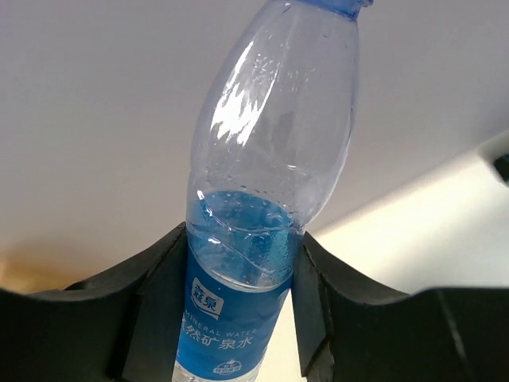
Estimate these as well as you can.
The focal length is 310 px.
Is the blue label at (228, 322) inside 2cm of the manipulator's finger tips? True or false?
False
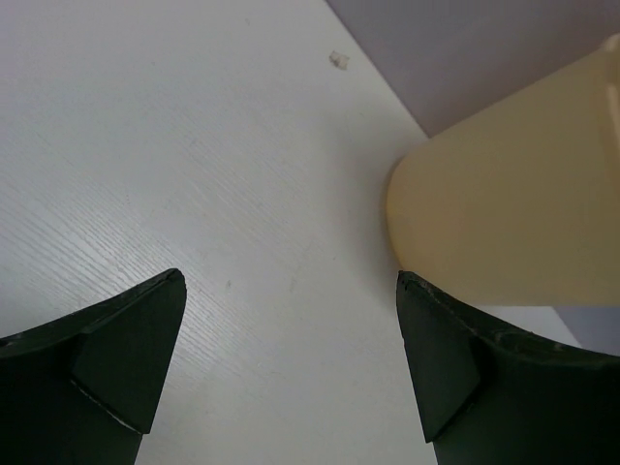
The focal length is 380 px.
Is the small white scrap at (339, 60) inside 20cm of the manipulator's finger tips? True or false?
False
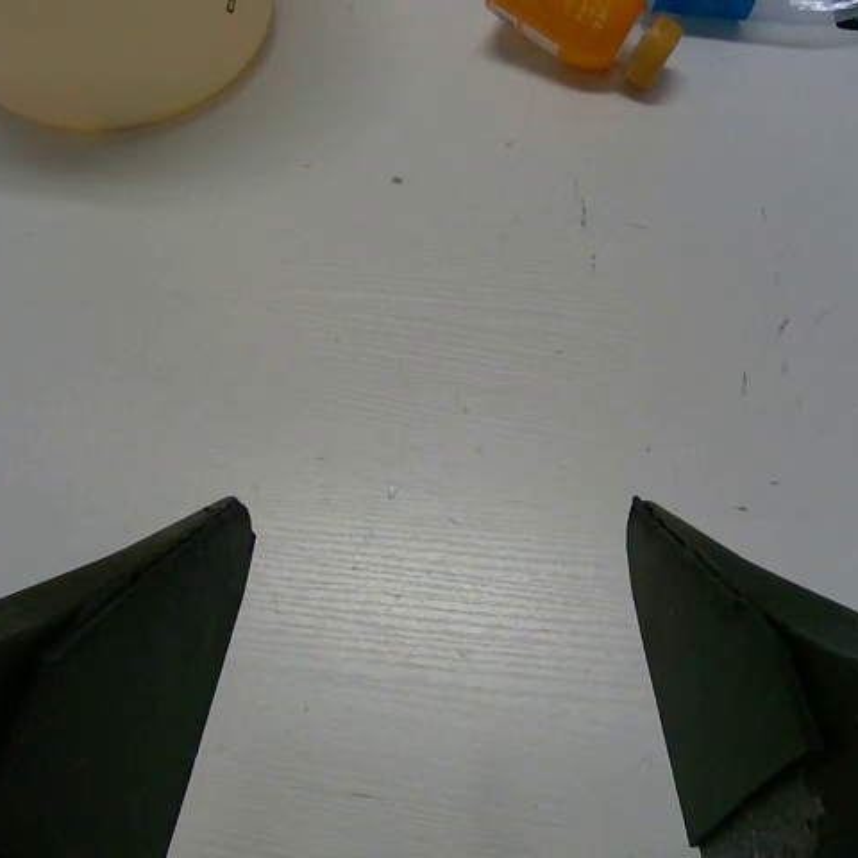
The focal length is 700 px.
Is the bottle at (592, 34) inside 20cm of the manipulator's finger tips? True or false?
False
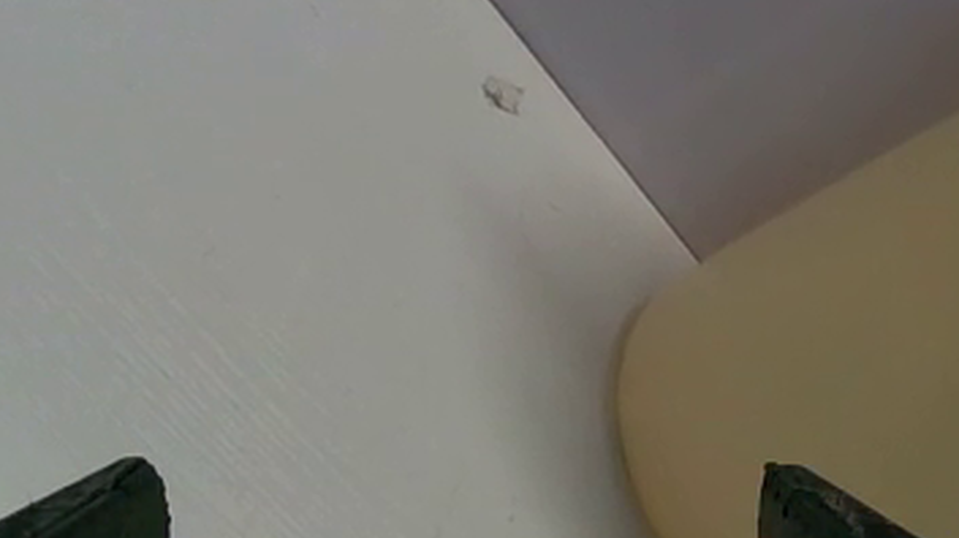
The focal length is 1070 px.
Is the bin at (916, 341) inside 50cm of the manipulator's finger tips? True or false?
True
